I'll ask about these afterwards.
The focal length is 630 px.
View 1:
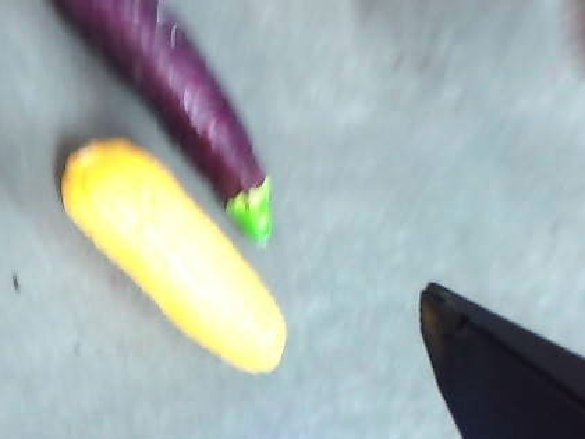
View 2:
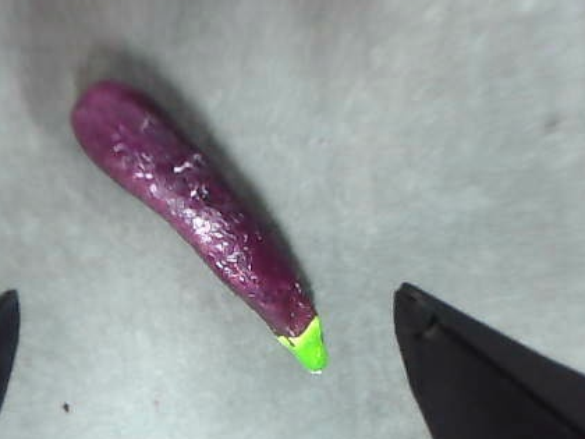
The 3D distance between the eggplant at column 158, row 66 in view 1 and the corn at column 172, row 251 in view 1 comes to 8 cm.
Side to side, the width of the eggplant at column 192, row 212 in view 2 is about 3 cm.
